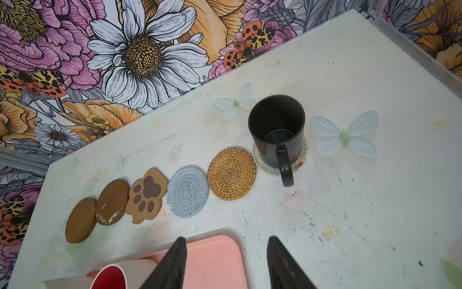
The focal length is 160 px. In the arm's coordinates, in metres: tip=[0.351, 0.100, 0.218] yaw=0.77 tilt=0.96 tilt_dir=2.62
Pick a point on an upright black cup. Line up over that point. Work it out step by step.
Upright black cup: at (276, 130)
Going straight down, the gripper lands at: (271, 238)
Gap right in the image ≈ 0.035 m
Gap up in the image ≈ 0.177 m
Image right, in the arm's axes = (cos(yaw), sin(yaw)) = (cos(0.77), sin(0.77)) = (0.718, 0.696)
Image up, in the arm's axes = (-sin(yaw), cos(yaw)) = (-0.696, 0.718)
Move = gap right · image right + gap up · image up = 0.035 · (0.718, 0.696) + 0.177 · (-0.696, 0.718) = (-0.098, 0.151) m
Target = tip + move = (0.351, 0.100) + (-0.098, 0.151) = (0.253, 0.251) m
Length of the move = √((-0.098)² + 0.151²) = 0.180 m
Lined up to begin with (within 0.02 m)? 0.180 ≥ 0.02, so no
